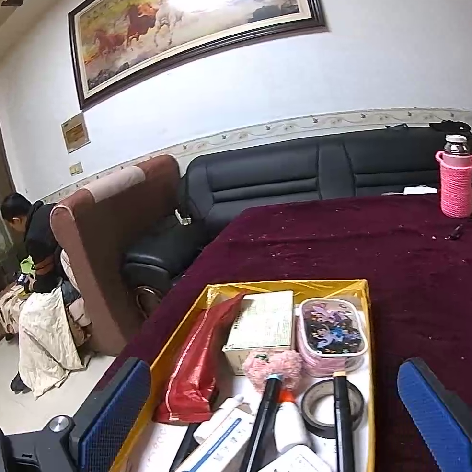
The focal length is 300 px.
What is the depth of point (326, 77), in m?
1.447
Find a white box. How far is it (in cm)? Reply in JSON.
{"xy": [262, 325], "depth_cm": 31.9}
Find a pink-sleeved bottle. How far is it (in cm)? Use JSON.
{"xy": [456, 181], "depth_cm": 52.8}
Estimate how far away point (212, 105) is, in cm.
163.4
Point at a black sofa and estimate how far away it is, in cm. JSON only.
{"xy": [315, 167], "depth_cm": 149.7}
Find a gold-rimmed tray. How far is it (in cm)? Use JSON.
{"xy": [361, 296], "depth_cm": 35.4}
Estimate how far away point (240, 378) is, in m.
0.311
